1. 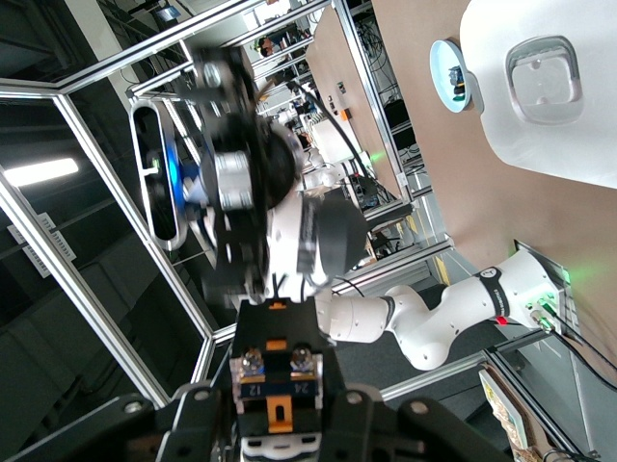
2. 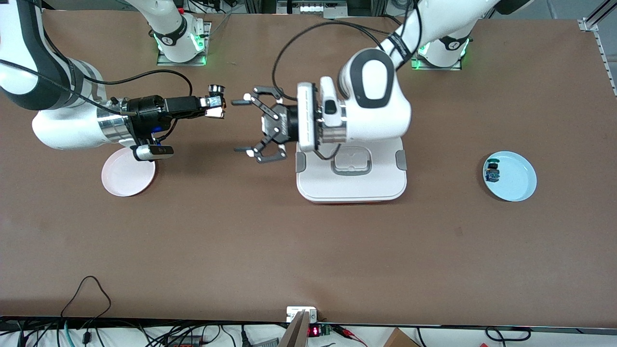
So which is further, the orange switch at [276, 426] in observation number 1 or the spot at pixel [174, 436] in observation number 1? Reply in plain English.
The more distant is the orange switch at [276, 426] in observation number 1.
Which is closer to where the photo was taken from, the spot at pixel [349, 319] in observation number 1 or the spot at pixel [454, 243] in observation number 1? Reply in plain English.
Looks like the spot at pixel [349, 319] in observation number 1.
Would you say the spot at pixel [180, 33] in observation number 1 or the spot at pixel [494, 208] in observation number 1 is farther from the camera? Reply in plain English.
The spot at pixel [180, 33] in observation number 1 is the farther one.
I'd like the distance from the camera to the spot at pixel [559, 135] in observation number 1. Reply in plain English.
Estimated at 42.5 centimetres.
